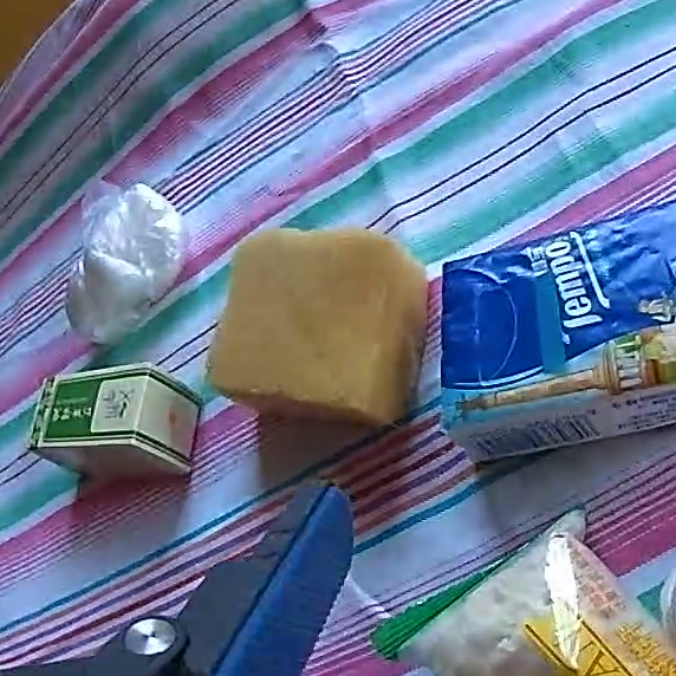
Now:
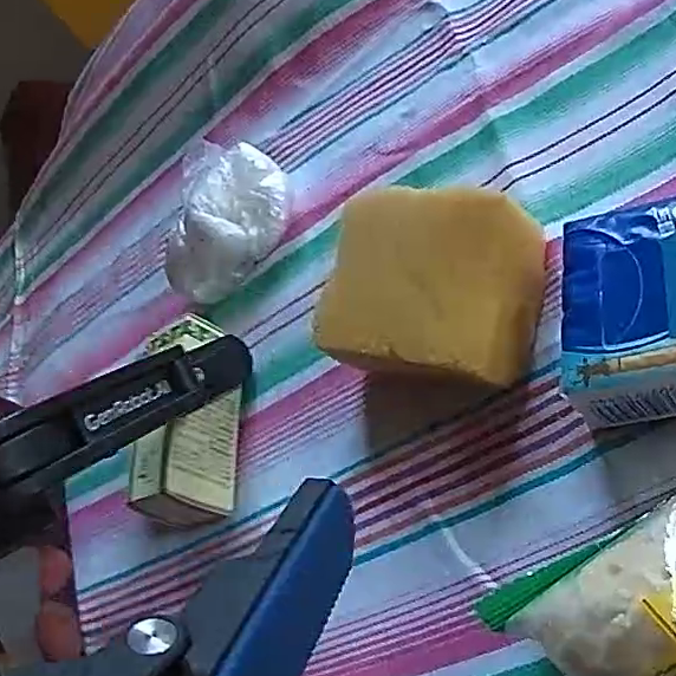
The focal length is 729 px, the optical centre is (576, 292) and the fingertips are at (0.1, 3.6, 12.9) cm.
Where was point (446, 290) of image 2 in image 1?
[331, 332]
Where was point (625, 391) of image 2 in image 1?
[503, 425]
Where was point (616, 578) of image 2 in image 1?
[500, 605]
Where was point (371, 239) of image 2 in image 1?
[260, 283]
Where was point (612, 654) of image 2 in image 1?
out of view
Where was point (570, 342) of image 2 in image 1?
[448, 379]
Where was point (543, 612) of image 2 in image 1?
[432, 640]
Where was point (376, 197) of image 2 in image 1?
[266, 241]
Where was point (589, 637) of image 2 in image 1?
[477, 663]
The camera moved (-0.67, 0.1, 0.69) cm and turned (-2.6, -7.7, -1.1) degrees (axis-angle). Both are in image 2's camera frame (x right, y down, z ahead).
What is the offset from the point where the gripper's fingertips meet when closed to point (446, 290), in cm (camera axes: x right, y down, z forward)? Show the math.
Same point in image 1: (331, 332)
Lens distortion: too large to triangulate
Estimated depth ≈ 19.7 cm
Right of the camera = (x - centre x) · depth / focal length = (446 - 576) · 19.7 / 729 = -3.5 cm
Down from the camera = (y - centre y) · depth / focal length = (290 - 292) · 19.7 / 729 = -0.1 cm
Offset = (right, down, depth) - fingertips = (-3.5, -0.1, 19.7) - (0.1, 3.6, 12.9) = (-3.6, -3.7, 6.8) cm
Between the fingers? no
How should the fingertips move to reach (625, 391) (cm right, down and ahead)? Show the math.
Same point in image 1: (503, 425)
Lens distortion: too large to triangulate
Estimated depth ≈ 17.2 cm
Right of the camera = (x - centre x) · depth / focal length = (625 - 576) · 17.2 / 729 = 1.2 cm
Down from the camera = (y - centre y) · depth / focal length = (391 - 292) · 17.2 / 729 = 2.3 cm
Offset = (right, down, depth) - fingertips = (1.2, 2.3, 17.2) - (0.1, 3.6, 12.9) = (1.1, -1.3, 4.3) cm
Between the fingers? no
